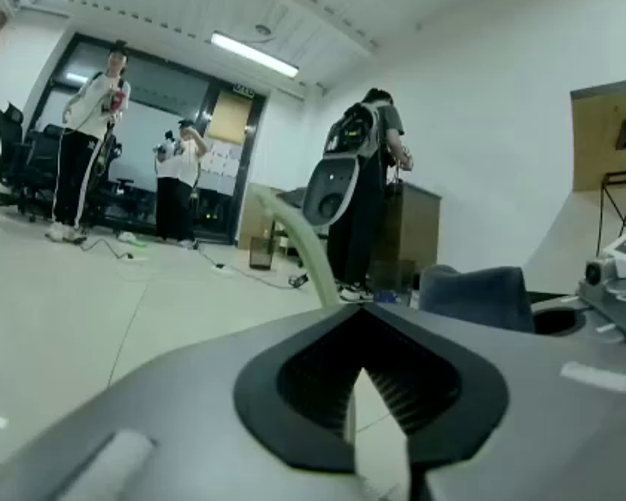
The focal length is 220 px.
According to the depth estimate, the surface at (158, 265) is 1.4 metres from the camera.
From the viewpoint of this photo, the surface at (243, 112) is 3.1 metres away.
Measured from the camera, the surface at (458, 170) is 1.3 metres away.
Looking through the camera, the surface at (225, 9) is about 1.7 metres away.
